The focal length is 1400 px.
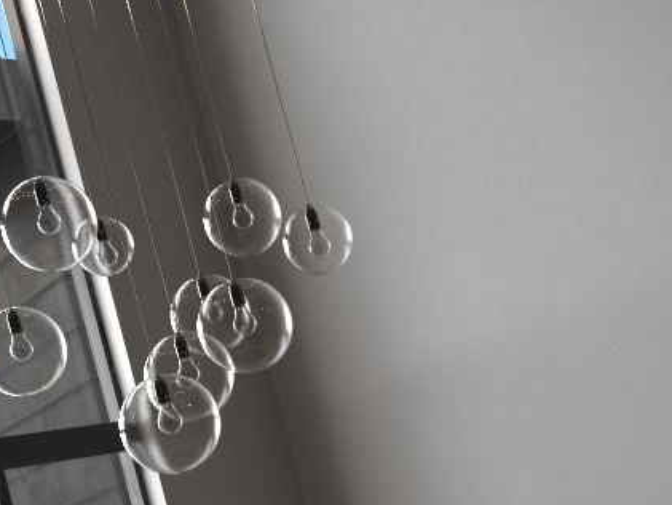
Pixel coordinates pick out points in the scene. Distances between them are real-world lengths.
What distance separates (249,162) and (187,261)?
70cm

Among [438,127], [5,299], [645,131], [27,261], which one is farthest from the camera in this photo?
[5,299]

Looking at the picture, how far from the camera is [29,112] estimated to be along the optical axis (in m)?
8.45

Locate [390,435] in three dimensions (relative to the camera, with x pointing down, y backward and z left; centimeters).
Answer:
(101, -773, -30)

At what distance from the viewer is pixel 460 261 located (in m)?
7.28

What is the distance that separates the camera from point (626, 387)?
6.50m

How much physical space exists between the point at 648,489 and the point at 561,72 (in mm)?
1989

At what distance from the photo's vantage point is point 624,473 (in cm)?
651

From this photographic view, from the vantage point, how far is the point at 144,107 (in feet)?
28.4

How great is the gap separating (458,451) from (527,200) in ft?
4.51

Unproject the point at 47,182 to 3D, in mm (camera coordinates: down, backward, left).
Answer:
(-163, -3590, 715)

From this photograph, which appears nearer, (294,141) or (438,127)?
(438,127)

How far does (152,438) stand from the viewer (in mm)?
3210

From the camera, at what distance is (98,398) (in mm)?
8023

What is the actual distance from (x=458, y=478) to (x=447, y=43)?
2211mm

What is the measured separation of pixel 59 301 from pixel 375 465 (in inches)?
79.8

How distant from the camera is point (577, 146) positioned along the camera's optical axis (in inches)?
264

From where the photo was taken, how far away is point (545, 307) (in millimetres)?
6864

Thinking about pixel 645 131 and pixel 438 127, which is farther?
pixel 438 127

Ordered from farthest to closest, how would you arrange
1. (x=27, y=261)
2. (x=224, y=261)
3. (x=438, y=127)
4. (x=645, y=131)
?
(x=224, y=261) > (x=438, y=127) > (x=645, y=131) > (x=27, y=261)

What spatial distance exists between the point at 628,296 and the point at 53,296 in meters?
3.36

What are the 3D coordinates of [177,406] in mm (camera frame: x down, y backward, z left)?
(353, -3220, 364)
